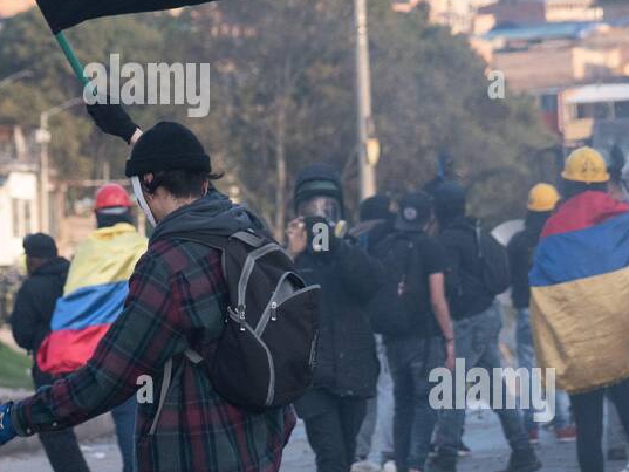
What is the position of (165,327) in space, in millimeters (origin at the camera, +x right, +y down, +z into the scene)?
(-390, 240, 5847)

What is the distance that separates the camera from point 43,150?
244 feet

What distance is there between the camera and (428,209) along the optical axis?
46.1ft

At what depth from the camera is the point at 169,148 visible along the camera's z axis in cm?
608

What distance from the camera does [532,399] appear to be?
15405 millimetres

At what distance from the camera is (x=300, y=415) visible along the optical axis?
10657mm

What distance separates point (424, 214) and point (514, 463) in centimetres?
163

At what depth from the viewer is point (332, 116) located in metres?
67.3

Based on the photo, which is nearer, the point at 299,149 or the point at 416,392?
the point at 416,392

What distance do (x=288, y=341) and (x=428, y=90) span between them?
64660 mm

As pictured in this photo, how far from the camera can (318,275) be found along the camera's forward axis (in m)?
10.9

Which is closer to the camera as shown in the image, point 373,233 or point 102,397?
point 102,397

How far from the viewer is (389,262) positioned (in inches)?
536

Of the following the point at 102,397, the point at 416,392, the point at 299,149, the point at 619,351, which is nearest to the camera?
the point at 102,397

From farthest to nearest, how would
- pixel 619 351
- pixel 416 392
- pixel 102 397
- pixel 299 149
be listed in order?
pixel 299 149
pixel 416 392
pixel 619 351
pixel 102 397

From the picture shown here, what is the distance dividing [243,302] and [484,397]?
30.2ft

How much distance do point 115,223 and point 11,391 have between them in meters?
13.1

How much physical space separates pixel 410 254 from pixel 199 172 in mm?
7444

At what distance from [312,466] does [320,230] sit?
506 centimetres

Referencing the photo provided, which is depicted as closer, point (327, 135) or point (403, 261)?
point (403, 261)

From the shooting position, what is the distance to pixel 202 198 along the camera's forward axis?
6116 mm

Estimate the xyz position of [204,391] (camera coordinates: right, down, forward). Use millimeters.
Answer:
(-293, 415, 5944)

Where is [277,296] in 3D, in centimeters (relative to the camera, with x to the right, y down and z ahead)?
(-10, 16, 590)
